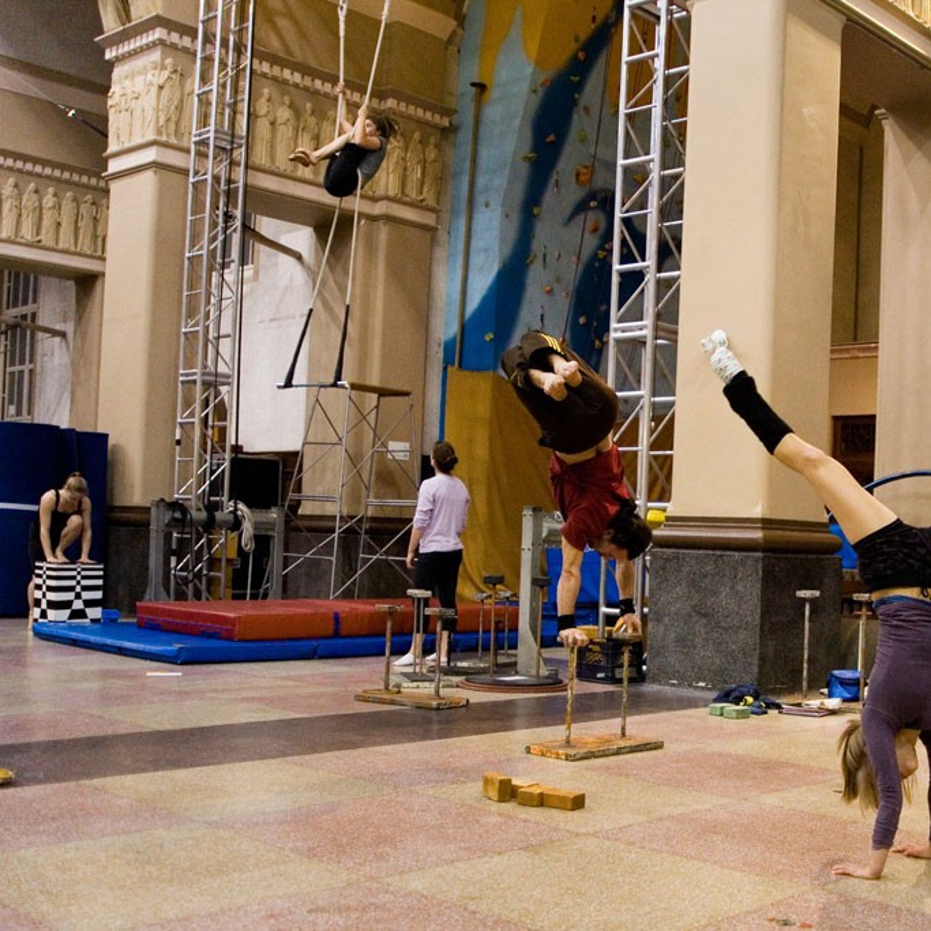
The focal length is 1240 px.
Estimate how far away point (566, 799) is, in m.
5.86
